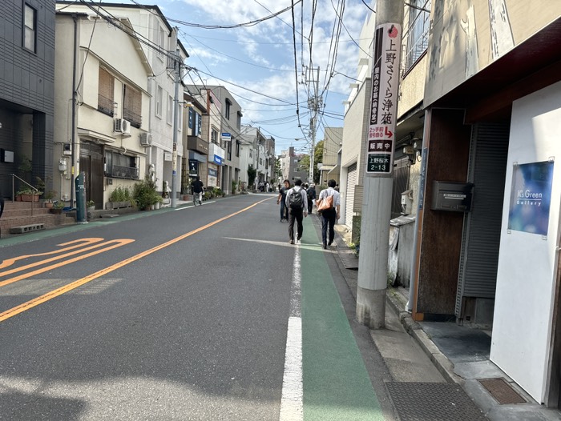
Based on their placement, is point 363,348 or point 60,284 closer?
point 363,348

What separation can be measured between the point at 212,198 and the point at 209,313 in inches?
1176

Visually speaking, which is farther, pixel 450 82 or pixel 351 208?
pixel 351 208

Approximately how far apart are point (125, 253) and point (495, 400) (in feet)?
23.4

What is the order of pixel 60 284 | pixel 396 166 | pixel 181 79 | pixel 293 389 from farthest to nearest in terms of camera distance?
pixel 181 79 > pixel 396 166 > pixel 60 284 > pixel 293 389

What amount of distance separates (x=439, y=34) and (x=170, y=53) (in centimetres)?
2002

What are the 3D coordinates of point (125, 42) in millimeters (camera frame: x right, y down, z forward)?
(-6859, -7462, 17422)

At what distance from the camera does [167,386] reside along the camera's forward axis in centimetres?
317

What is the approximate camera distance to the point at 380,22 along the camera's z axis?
4656 millimetres

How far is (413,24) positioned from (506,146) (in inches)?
157

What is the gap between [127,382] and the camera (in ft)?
10.5

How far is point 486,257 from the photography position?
4.82 metres

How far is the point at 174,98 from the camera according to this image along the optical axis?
923 inches

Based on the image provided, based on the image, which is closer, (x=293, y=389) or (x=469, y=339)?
(x=293, y=389)

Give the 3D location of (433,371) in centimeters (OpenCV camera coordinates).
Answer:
(149, 157, 382)

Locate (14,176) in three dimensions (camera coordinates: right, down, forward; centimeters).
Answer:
(-834, -107, 1233)

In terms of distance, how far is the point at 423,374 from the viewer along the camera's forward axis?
3.73 meters

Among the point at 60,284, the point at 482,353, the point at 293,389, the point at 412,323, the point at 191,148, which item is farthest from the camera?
the point at 191,148

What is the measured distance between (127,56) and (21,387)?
17.6m

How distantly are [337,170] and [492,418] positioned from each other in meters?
23.3

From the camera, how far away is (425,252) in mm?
4961

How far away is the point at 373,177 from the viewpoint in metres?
4.67

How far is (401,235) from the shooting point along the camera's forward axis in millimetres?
6508
